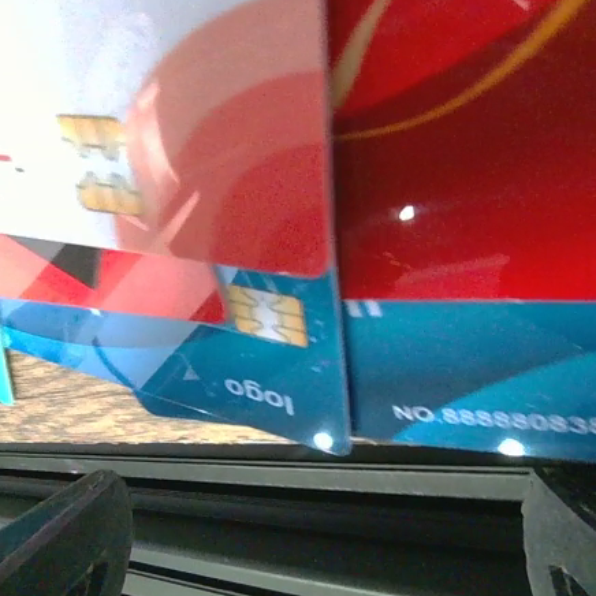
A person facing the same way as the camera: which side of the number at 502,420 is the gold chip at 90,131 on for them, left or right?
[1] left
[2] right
1
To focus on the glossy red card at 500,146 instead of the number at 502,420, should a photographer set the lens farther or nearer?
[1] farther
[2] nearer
2
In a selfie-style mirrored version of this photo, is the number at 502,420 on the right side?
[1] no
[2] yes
1
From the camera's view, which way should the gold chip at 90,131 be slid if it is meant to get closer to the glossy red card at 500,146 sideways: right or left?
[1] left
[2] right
2
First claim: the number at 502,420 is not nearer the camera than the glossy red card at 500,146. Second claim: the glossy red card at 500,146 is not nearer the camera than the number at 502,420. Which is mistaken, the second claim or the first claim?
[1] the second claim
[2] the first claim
1
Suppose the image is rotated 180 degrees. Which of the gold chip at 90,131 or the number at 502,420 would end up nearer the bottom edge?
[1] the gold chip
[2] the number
1
